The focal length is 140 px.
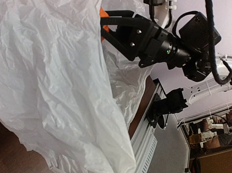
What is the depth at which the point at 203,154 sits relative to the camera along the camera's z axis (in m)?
2.083

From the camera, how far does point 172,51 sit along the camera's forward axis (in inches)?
8.59

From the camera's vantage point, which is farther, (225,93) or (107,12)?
(225,93)

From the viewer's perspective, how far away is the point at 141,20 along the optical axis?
168 mm

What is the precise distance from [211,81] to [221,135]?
3.434 ft

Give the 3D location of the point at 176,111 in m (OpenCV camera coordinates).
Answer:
(0.236, 0.096, 0.496)

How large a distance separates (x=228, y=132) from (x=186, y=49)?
79.9 centimetres

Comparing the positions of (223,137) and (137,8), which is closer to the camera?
(137,8)

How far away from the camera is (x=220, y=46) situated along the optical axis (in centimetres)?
52.0

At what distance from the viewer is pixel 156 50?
0.192m

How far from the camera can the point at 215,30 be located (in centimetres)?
17.4

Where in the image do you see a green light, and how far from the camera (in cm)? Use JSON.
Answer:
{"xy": [168, 51], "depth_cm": 21.4}

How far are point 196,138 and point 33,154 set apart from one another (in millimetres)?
1036

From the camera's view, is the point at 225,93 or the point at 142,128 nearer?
the point at 142,128

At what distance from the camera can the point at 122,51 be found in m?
0.193

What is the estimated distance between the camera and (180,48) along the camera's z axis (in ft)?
0.746

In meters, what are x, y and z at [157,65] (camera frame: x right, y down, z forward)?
(0.221, -0.115, 0.716)

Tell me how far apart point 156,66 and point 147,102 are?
261 millimetres
